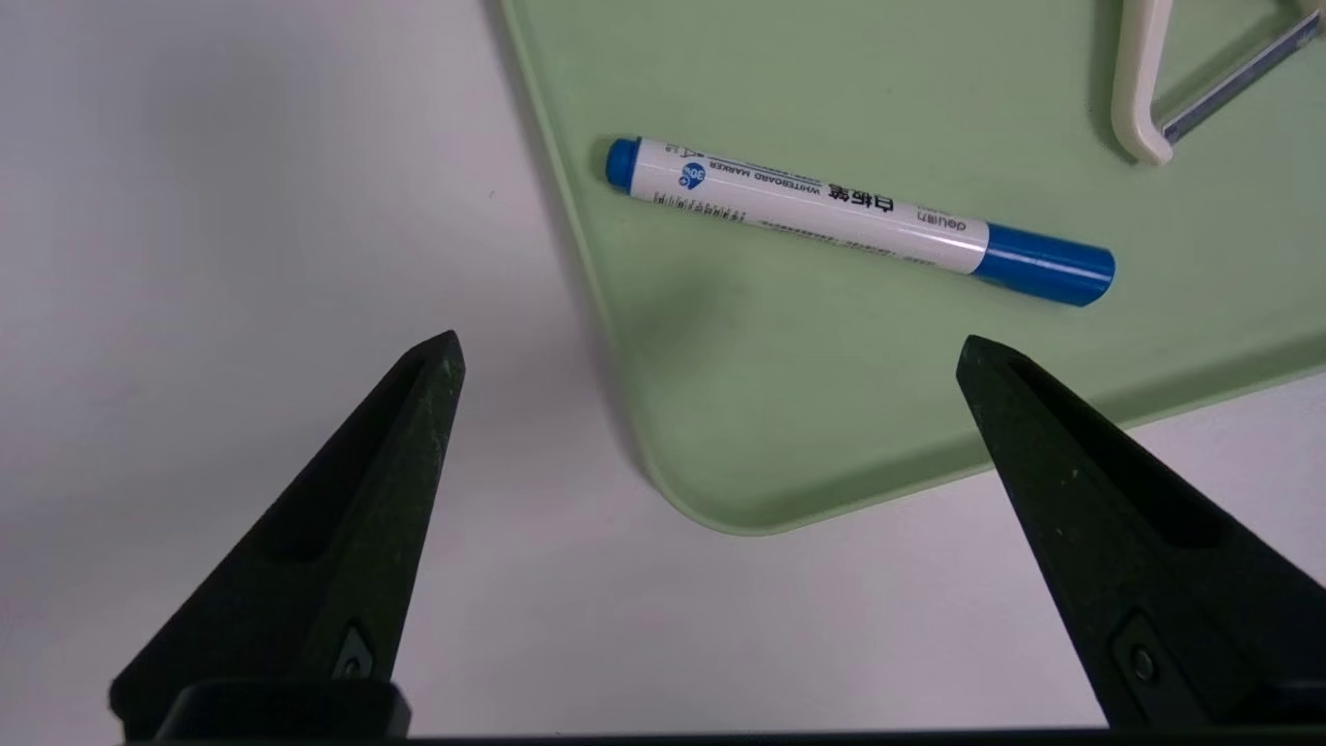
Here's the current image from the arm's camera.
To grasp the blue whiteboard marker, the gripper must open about 0.015 m.
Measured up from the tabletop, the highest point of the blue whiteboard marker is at 0.018 m.
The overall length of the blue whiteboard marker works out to 0.145 m.
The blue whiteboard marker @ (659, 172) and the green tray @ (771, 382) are 0.070 m apart.
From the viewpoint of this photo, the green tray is 0.203 m away.
